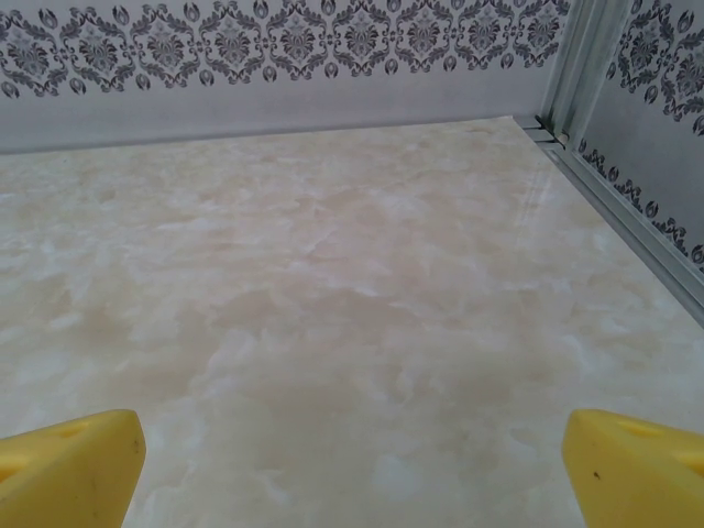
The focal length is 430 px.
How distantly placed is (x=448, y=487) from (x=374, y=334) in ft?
0.274

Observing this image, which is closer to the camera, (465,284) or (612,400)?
(612,400)

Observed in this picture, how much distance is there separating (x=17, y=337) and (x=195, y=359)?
0.099 metres

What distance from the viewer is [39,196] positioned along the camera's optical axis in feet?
1.049

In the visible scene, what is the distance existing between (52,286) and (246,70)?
10.13 inches

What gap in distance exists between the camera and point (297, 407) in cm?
20.4

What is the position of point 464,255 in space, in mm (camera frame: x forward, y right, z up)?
(284, 74, 8)

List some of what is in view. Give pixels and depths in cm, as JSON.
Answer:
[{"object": "metal frame rail", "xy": [616, 209], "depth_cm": 35.5}]

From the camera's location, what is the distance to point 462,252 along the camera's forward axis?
0.936 ft

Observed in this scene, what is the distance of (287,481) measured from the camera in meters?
0.180

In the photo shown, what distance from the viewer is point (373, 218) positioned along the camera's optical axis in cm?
31.0

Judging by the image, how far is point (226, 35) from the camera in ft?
1.256

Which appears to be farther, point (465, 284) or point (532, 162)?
point (532, 162)

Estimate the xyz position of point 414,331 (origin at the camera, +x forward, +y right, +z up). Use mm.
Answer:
(238, 34, -35)

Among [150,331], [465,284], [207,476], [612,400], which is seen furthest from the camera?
[465,284]

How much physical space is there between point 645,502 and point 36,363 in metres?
0.254

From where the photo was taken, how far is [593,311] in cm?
25.1

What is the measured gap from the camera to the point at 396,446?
191 millimetres
